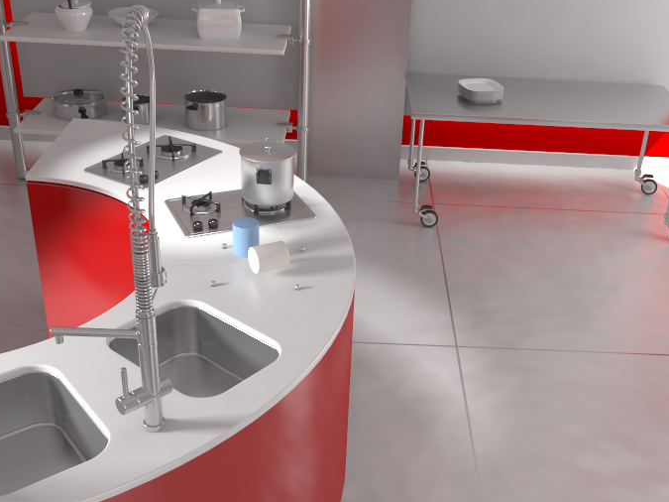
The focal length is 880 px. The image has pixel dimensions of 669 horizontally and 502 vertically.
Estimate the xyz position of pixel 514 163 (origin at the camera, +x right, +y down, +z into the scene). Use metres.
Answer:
(1.20, -0.58, 5.83)

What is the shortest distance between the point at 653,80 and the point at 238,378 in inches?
149

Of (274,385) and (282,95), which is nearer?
(274,385)

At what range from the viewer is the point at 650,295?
4.36m

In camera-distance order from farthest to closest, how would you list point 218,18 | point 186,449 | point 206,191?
point 218,18 → point 206,191 → point 186,449

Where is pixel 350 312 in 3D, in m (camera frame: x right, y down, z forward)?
(0.05, 0.18, 2.57)

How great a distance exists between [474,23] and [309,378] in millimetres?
3411

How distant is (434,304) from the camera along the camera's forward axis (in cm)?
422

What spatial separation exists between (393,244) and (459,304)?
0.66m

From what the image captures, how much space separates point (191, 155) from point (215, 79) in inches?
79.1

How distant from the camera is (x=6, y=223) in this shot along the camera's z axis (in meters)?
4.81

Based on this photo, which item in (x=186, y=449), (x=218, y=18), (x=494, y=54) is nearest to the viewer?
(x=186, y=449)

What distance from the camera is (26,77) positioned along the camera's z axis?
5365mm

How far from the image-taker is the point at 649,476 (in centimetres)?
319

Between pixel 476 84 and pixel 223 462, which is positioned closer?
pixel 223 462

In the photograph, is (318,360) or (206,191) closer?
(318,360)

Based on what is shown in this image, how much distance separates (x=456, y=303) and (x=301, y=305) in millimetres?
1862

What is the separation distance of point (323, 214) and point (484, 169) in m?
2.91

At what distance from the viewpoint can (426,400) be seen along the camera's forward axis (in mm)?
3558

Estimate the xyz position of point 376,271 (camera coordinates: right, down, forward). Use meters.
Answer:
(0.21, 0.10, 4.49)

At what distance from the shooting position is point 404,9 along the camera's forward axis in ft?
16.5

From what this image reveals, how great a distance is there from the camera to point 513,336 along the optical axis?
3.99 metres

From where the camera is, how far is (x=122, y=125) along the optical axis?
3.71 metres
